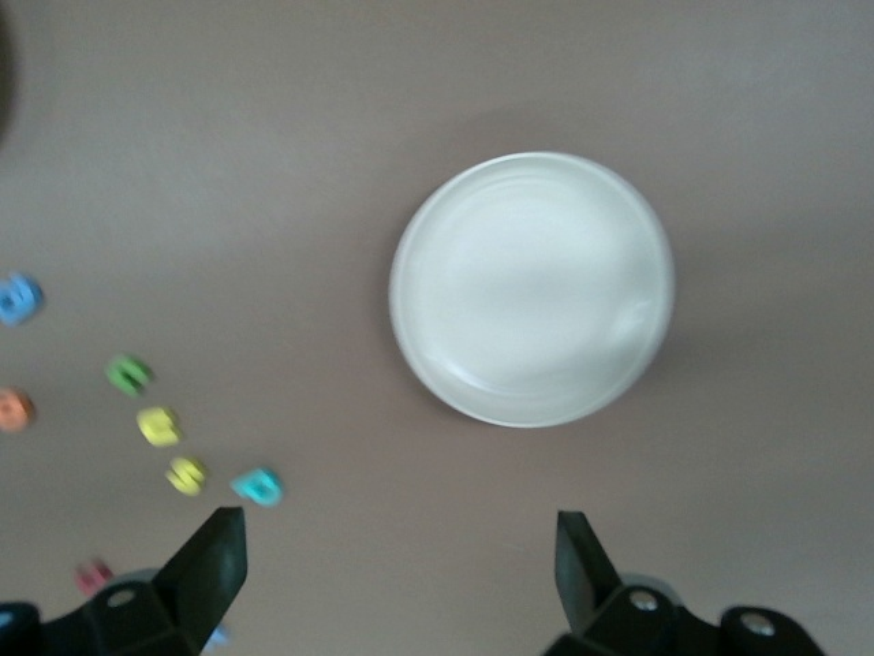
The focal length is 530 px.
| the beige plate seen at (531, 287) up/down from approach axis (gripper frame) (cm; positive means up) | +6 |
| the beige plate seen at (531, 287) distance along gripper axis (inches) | 9 |
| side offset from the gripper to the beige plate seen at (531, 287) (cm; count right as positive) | +8 |
